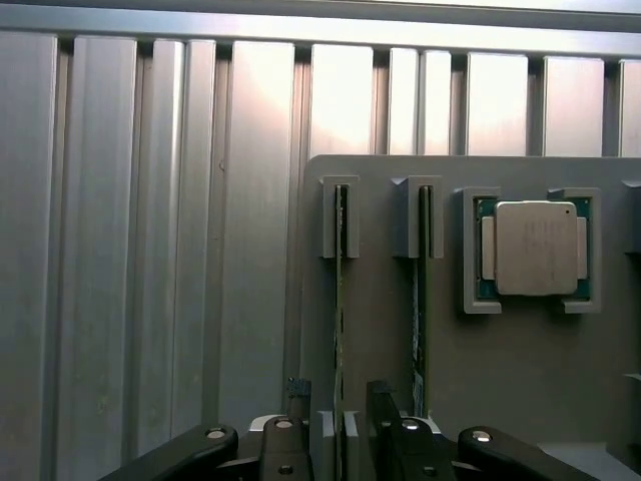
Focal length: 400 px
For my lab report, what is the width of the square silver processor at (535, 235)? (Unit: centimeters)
3.7 cm wide.

